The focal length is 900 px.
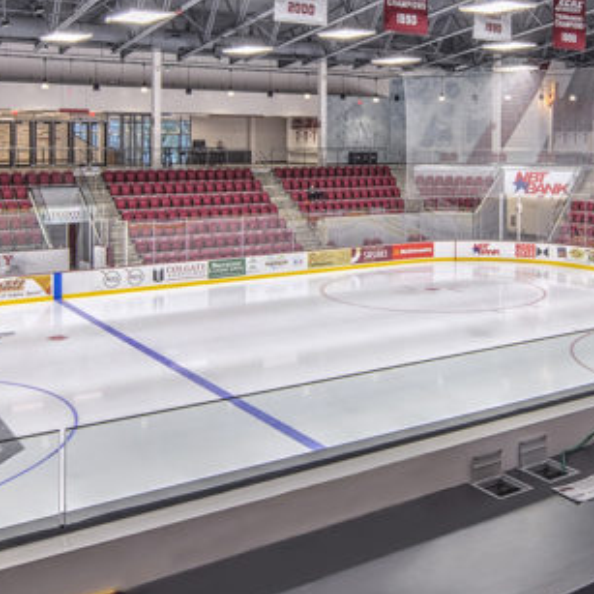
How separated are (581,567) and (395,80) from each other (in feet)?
117

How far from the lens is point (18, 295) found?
16.3 m

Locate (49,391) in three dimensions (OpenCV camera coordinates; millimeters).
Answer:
(-2802, 1063, 10652)

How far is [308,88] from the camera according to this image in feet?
113

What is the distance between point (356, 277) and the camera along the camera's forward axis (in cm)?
1896

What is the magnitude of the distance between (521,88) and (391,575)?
95.4ft

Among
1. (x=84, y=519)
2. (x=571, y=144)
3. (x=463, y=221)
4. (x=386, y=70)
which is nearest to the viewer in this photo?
(x=84, y=519)

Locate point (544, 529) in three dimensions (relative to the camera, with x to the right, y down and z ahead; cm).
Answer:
(71, 66, 256)

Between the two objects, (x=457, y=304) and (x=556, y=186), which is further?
(x=556, y=186)

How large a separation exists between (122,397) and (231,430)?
7.60 meters

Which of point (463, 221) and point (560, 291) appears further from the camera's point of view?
point (463, 221)

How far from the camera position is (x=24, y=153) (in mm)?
30016

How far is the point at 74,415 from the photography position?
957cm

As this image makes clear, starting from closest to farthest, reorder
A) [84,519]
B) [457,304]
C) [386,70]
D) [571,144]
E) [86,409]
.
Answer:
1. [84,519]
2. [86,409]
3. [457,304]
4. [571,144]
5. [386,70]

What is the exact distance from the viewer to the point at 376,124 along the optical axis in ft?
116

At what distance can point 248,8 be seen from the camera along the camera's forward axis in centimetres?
2666

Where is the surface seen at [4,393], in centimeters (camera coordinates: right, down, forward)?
(-325, 106, 1051)

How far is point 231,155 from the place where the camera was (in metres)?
32.7

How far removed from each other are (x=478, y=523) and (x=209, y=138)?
32339mm

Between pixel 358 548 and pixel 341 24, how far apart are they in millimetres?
25575

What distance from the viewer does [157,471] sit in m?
2.57

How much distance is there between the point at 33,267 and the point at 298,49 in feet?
53.7

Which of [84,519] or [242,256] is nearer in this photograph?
[84,519]
